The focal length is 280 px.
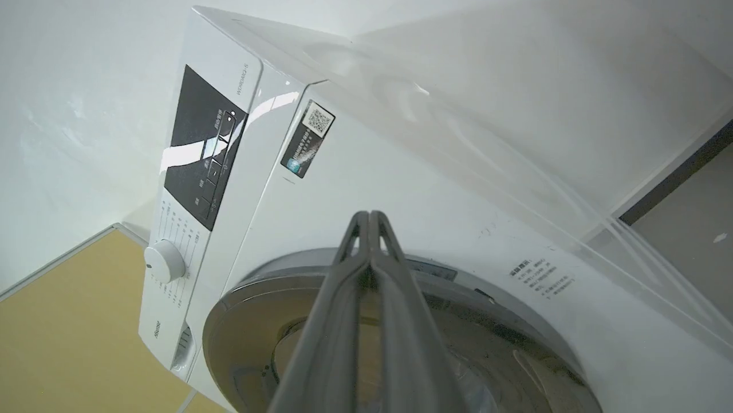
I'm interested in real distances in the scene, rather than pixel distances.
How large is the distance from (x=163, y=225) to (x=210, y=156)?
0.164 m

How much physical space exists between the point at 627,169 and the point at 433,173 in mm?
706

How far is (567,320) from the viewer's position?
10.21 inches

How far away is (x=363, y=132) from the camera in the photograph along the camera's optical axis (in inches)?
9.02

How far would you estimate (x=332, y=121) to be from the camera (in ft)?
0.769

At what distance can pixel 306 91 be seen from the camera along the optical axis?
23.3cm

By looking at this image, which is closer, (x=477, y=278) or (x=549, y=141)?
(x=477, y=278)

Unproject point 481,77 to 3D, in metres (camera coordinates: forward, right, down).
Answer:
(0.611, 0.257, -0.275)

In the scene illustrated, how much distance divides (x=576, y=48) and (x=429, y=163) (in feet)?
1.894

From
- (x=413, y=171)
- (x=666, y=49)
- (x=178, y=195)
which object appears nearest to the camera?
(x=413, y=171)

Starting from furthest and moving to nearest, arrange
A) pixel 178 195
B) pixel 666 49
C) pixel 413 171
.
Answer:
1. pixel 666 49
2. pixel 178 195
3. pixel 413 171

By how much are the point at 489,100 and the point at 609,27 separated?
25.2 centimetres

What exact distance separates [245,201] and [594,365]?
402mm

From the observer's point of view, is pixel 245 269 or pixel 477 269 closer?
pixel 477 269

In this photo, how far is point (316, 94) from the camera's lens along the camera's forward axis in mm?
231

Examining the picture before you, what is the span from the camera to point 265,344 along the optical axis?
37.0 cm

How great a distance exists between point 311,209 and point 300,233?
0.033m

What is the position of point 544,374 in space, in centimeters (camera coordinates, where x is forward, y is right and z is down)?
(24.4, 16.1, 15.3)

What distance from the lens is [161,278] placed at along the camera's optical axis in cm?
39.1

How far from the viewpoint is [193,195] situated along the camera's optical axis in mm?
327

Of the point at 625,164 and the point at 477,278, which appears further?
the point at 625,164

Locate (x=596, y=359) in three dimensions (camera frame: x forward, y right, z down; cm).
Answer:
(27.4, 23.6, 15.8)

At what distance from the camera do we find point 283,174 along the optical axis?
271 millimetres
